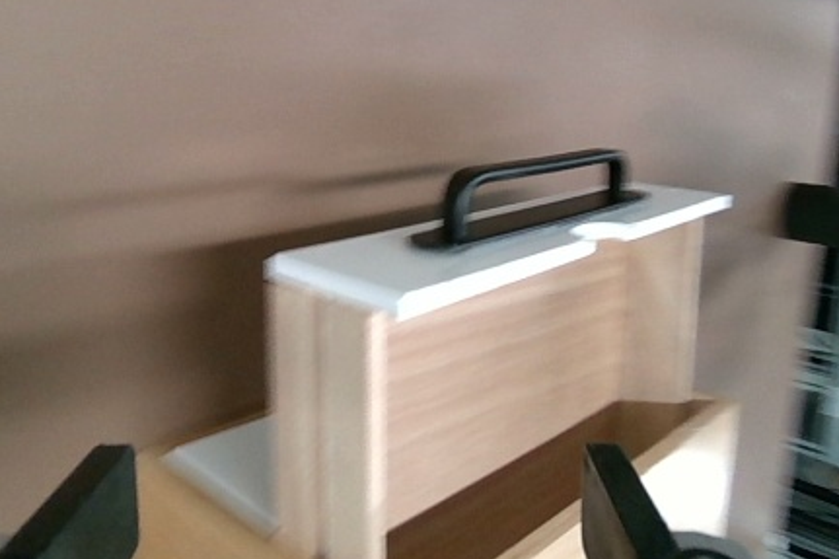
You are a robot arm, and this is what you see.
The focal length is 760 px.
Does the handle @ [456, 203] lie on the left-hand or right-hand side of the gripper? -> right
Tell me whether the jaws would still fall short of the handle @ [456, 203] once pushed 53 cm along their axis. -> no
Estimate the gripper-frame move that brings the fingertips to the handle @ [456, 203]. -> right by 3.4 cm; up by 2.8 cm; forward by 22.1 cm
